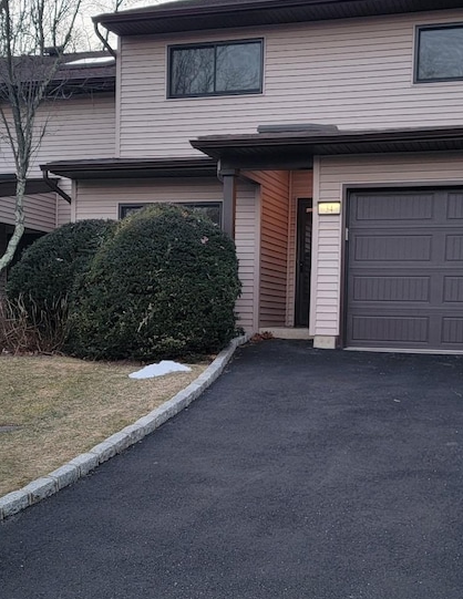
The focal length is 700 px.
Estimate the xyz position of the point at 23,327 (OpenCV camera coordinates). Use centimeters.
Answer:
(-303, 41, 1046)

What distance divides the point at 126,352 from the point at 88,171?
4874 millimetres

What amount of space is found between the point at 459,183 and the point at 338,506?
6746 mm

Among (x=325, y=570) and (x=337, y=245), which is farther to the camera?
(x=337, y=245)

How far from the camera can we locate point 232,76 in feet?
43.1

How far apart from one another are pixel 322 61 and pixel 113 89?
5.02m

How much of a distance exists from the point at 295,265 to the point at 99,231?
4.23 m

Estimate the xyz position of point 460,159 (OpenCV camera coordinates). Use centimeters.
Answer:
(334, -204, 1007)

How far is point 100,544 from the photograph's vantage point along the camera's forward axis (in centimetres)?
427

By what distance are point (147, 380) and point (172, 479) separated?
2.92 metres

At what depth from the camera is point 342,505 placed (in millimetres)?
4713

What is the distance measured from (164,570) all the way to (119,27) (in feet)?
38.7

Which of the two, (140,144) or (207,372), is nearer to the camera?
(207,372)

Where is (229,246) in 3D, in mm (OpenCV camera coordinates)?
(-17, -746, 9899)

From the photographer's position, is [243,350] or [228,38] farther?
[228,38]

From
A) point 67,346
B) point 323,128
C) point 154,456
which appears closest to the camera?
point 154,456

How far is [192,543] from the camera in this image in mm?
4215

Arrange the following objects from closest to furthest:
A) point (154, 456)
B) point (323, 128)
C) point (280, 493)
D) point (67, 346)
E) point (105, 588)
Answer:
point (105, 588) < point (280, 493) < point (154, 456) < point (67, 346) < point (323, 128)

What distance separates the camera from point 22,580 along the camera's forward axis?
3.85m

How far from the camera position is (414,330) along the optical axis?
1026 cm

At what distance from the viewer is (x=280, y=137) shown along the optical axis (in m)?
10.3

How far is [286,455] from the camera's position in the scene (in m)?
5.79

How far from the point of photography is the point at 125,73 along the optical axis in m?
13.8
